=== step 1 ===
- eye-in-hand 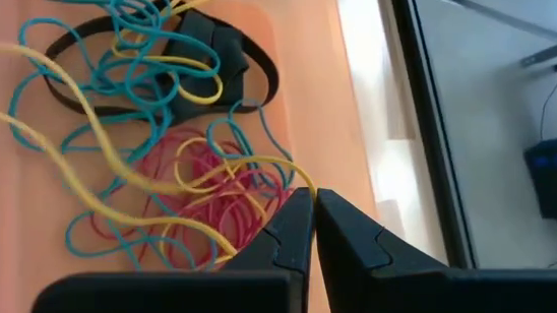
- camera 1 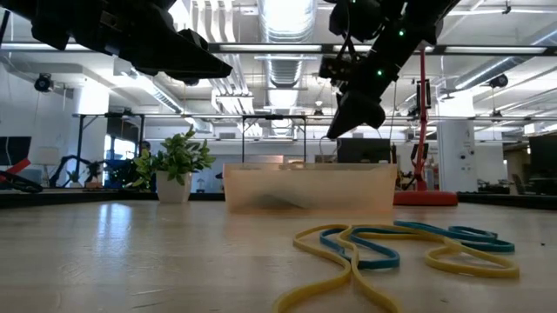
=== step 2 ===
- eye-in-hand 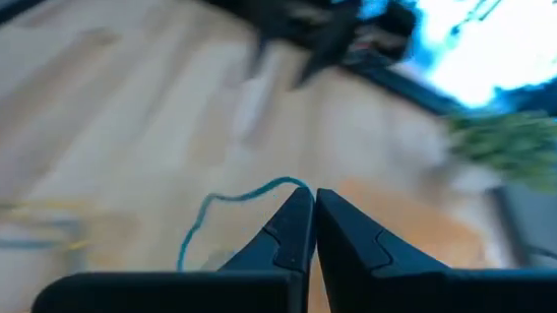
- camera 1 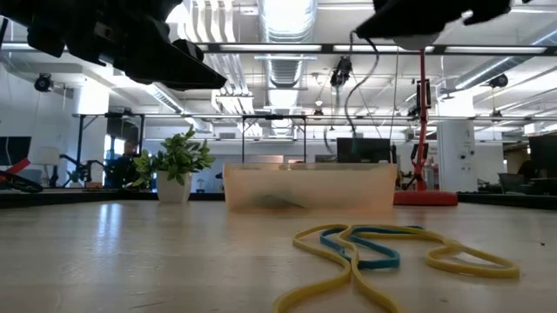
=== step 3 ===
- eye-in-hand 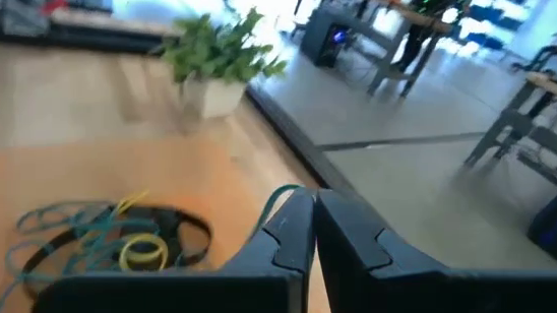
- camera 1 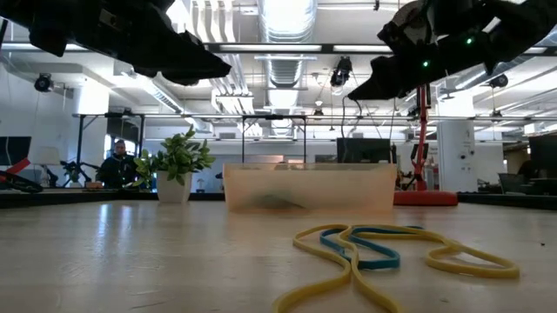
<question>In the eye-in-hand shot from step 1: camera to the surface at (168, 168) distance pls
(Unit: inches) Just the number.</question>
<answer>7.9</answer>
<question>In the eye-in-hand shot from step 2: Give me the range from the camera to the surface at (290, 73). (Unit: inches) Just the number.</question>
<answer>20.9</answer>
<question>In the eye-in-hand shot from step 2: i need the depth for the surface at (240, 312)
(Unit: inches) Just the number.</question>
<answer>1.4</answer>
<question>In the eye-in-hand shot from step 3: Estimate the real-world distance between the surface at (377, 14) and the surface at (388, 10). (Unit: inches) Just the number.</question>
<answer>7.1</answer>
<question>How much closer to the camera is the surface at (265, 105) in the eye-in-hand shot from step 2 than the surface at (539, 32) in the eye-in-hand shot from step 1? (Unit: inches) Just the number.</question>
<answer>90.1</answer>
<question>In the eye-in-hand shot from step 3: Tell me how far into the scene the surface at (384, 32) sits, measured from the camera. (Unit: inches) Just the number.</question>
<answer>133.3</answer>
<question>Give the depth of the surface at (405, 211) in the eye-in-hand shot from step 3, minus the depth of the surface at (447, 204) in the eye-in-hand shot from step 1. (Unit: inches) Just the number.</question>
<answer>66.1</answer>
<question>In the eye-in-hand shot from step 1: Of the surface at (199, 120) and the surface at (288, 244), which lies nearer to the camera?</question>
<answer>surface at (288, 244)</answer>
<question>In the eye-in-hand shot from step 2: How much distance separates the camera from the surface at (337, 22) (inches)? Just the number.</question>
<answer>9.9</answer>
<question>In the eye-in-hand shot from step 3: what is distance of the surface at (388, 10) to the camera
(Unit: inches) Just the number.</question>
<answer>133.1</answer>
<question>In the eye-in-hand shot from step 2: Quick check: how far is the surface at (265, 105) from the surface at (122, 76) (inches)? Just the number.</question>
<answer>7.1</answer>
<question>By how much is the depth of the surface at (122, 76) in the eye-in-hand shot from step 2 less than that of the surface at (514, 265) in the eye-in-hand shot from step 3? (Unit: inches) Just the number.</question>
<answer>59.2</answer>
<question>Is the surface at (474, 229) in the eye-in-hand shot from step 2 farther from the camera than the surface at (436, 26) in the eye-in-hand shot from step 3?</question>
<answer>Nope</answer>
